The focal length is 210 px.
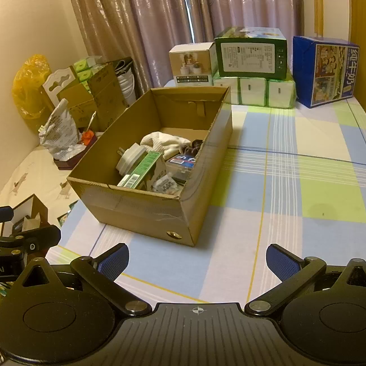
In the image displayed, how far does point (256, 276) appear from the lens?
282 mm

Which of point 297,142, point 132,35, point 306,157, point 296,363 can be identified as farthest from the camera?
point 132,35

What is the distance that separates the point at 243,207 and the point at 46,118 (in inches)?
61.63

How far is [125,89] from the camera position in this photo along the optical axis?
153.1 cm

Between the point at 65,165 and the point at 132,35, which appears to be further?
the point at 132,35

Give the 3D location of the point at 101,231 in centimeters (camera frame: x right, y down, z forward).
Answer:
(-16.6, 9.4, 39.6)

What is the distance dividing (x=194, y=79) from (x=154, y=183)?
1.368 ft

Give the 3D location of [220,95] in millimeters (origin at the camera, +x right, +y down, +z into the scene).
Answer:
(86, -206, 462)

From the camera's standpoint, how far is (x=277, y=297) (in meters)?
0.057

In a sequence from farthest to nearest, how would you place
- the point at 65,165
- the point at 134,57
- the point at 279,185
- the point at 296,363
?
the point at 134,57
the point at 65,165
the point at 279,185
the point at 296,363

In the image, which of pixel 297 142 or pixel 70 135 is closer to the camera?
pixel 297 142

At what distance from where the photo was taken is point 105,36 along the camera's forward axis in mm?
1492

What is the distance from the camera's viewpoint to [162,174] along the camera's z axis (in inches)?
18.00

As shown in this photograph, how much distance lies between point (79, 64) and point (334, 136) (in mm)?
1597

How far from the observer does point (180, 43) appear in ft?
4.638

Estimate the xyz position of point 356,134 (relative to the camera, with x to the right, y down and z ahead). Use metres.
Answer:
(0.500, -0.153, 0.447)

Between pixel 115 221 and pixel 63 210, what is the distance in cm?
64.4

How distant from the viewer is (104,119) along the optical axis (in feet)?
4.109

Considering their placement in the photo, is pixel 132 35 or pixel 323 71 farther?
pixel 132 35

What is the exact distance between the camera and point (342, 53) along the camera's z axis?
1.428 feet

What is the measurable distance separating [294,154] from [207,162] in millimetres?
248

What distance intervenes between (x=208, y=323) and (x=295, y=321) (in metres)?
0.025

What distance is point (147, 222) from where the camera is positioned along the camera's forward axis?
1.063ft
